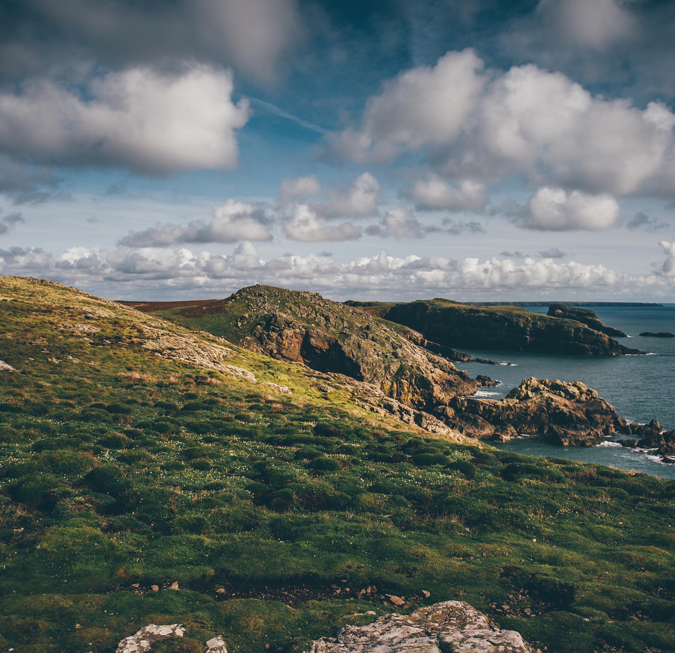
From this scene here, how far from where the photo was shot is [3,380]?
33.1 meters

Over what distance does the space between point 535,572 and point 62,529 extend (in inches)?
729

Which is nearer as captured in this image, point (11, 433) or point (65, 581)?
point (65, 581)

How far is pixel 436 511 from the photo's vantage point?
2052cm

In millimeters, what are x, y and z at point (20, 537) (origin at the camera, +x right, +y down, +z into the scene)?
(-12190, 8119, 14875)

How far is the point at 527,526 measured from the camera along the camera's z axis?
765 inches

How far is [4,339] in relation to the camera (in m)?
43.5

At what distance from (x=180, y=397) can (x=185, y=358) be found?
17439 mm

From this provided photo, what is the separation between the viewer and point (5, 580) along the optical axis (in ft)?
40.6

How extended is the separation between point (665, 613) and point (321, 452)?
62.0 feet

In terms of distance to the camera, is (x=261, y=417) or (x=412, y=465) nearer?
(x=412, y=465)

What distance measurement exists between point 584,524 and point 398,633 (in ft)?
47.5

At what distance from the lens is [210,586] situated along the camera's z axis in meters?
13.8

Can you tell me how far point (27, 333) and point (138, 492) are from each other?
134ft

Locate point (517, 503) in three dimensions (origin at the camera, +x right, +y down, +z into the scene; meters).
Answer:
(10.04, 9.88, 21.61)

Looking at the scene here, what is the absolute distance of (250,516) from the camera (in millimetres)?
18172

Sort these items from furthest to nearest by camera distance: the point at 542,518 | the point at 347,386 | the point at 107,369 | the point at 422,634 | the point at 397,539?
the point at 347,386, the point at 107,369, the point at 542,518, the point at 397,539, the point at 422,634

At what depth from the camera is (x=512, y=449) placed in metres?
72.9

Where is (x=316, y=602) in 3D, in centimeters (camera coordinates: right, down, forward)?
(-71, 928, 1302)

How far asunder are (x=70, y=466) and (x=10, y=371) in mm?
22230

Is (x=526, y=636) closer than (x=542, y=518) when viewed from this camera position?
Yes

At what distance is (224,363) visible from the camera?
57.6 metres

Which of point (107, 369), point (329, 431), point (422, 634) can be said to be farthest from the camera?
point (107, 369)
